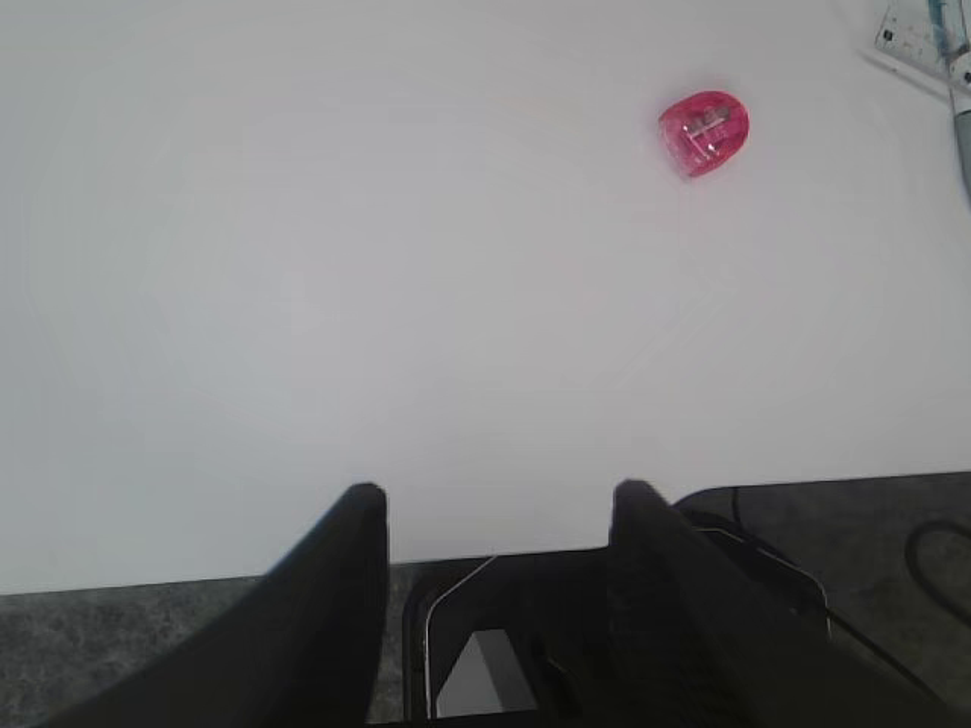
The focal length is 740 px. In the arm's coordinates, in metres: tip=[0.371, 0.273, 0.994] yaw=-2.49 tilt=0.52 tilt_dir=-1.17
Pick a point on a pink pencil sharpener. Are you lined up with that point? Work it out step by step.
Pink pencil sharpener: at (706, 128)
Going straight down, the gripper lands at: (422, 472)
Error right in the picture ≈ 0.135 m
Error up in the picture ≈ 0.169 m
Picture right, in the arm's axes = (cos(yaw), sin(yaw)) = (cos(-2.49), sin(-2.49)) = (-0.795, -0.606)
Picture up, in the arm's axes = (-sin(yaw), cos(yaw)) = (0.606, -0.795)
Move = error right × picture right + error up × picture up = 0.135 × (-0.795, -0.606) + 0.169 × (0.606, -0.795) = (-0.005, -0.216) m
Target = tip + move = (0.371, 0.273) + (-0.005, -0.216) = (0.366, 0.057) m
Distance to move = √((-0.005)² + (-0.216)²) = 0.216 m
Lined up (within 0.02 m)? 0.216 ≥ 0.02, so no
